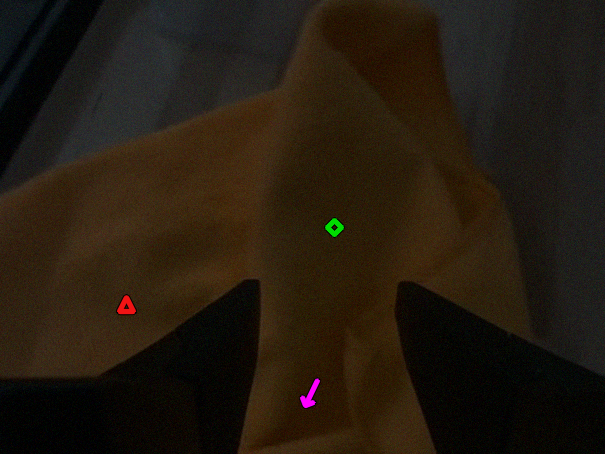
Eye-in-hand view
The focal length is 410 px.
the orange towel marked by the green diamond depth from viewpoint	6.1 inches
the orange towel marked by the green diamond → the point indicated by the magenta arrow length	2.6 inches
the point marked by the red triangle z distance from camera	6.7 inches
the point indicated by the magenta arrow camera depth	5.7 inches
